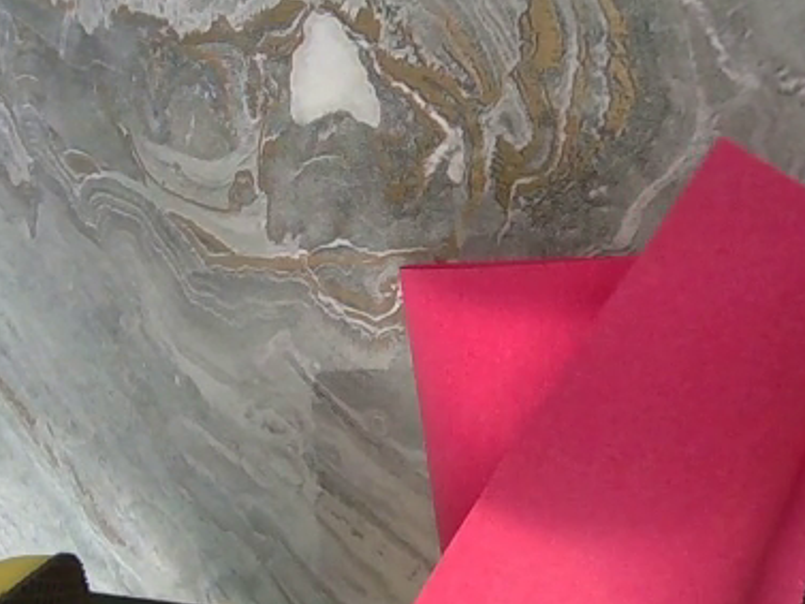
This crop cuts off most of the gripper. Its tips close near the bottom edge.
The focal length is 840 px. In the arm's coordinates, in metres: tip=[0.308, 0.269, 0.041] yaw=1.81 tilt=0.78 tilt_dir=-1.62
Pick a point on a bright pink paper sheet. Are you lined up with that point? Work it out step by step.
Bright pink paper sheet: at (660, 423)
Going straight down, the gripper lands at: (474, 575)
Error right in the picture ≈ 0.017 m
Error up in the picture ≈ 0.020 m
Picture right, in the arm's axes = (cos(yaw), sin(yaw)) = (cos(1.81), sin(1.81)) = (-0.237, 0.972)
Picture up, in the arm's axes = (-sin(yaw), cos(yaw)) = (-0.972, -0.237)
Move = error right * picture right + error up * picture up = 0.017 * (-0.237, 0.972) + 0.020 * (-0.972, -0.237) = (-0.023, 0.012) m
Goal = tip + move = (0.308, 0.269) + (-0.023, 0.012) = (0.285, 0.281) m
Length of the move = sqrt((-0.023)^2 + 0.012^2) = 0.026 m
Lined up (within 0.02 m)? 0.026 >= 0.02, so no
